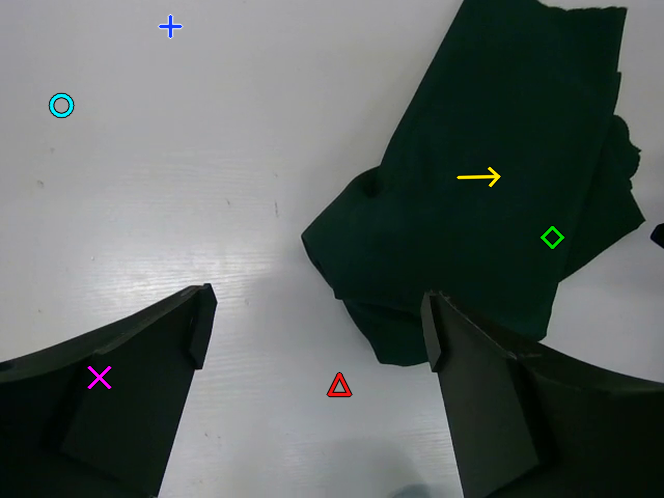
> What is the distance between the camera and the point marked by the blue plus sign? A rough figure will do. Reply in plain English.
38 cm from the camera.
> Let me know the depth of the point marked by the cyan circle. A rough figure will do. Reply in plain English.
Roughly 37 cm.
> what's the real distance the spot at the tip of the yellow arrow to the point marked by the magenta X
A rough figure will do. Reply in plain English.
It's about 40 cm.
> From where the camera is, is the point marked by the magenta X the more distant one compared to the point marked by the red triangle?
Nope
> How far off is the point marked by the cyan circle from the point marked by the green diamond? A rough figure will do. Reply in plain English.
Looks like 49 cm.
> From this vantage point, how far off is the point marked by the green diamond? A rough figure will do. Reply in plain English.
Roughly 41 cm from the viewpoint.
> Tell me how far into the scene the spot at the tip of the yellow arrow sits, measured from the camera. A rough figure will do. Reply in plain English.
It's about 41 cm away.
